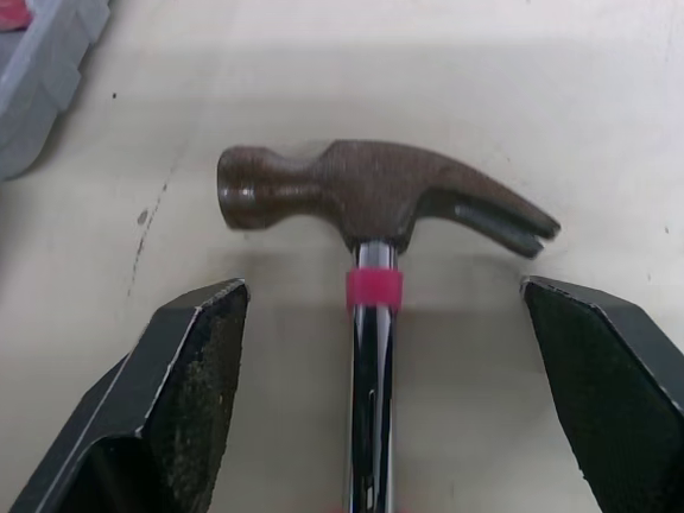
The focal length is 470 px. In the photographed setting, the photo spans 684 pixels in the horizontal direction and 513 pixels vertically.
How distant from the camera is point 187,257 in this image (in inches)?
4.33

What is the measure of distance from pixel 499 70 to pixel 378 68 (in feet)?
0.11

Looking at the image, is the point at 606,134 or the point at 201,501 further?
the point at 606,134

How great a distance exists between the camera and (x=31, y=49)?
0.12 metres

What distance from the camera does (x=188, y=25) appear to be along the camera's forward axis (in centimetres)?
13.8

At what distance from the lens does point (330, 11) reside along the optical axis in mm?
138

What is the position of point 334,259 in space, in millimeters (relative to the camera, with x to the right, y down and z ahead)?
(-2, 1, 107)

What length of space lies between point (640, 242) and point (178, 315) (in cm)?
10.0

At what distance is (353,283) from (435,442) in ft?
0.12

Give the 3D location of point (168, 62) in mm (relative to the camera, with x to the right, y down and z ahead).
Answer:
(-50, -55, 133)

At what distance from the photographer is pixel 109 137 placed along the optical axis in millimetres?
124

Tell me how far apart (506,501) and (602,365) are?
0.03 m

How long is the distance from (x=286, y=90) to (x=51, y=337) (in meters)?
0.08

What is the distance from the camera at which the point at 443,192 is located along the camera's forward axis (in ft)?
0.35

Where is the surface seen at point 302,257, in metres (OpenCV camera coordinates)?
(-0.009, 0.000, 0.107)

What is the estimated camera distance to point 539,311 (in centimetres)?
9.5

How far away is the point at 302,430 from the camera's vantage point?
93mm

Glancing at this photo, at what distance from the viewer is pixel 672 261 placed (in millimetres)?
103

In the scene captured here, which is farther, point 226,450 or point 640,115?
point 640,115

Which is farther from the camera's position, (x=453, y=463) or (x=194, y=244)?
(x=194, y=244)

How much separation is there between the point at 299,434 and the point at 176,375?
3.8 centimetres

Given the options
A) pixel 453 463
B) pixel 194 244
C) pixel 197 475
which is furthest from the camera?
pixel 194 244

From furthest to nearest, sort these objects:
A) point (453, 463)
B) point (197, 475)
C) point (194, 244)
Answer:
1. point (194, 244)
2. point (453, 463)
3. point (197, 475)
